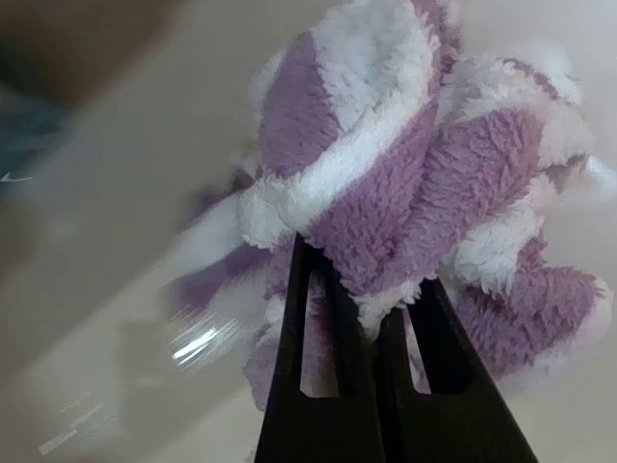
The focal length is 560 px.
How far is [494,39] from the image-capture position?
261 mm

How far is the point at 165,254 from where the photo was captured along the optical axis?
30.5 centimetres

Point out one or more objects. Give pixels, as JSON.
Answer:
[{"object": "towel", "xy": [400, 154]}]

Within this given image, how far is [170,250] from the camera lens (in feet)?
1.00

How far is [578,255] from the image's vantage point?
0.762 feet

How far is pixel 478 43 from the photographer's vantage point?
0.27 metres
